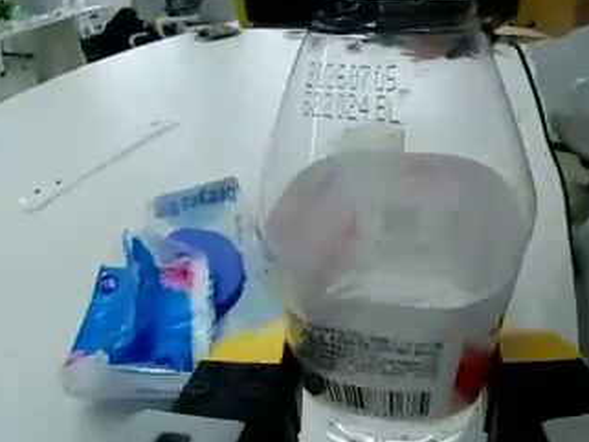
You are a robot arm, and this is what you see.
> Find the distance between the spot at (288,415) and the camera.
roughly 86 mm
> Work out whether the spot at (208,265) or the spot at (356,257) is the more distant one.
the spot at (208,265)
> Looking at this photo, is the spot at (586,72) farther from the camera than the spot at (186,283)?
yes
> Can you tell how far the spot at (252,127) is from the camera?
roughly 573 mm
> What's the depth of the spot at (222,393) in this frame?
roughly 83 mm
